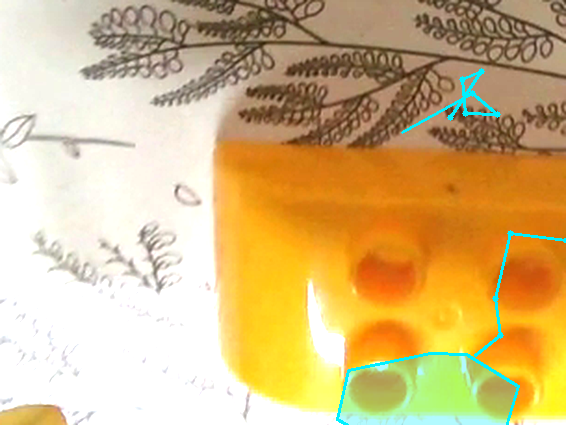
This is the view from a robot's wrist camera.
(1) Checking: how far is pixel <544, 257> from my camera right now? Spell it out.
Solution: Eighty-five millimetres.
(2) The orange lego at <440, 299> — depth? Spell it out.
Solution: Eighty-eight millimetres.
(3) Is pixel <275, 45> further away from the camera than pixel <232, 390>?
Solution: No.
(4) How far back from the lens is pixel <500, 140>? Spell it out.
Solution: One hundred millimetres.
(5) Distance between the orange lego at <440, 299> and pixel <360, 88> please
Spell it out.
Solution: Thirty-one millimetres.
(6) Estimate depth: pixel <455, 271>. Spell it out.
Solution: Eighty-six millimetres.
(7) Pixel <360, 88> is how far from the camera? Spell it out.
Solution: Ninety-nine millimetres.
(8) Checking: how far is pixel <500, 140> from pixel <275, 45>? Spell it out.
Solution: Thirty-four millimetres.
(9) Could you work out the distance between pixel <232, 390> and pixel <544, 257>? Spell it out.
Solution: Fifty-nine millimetres.
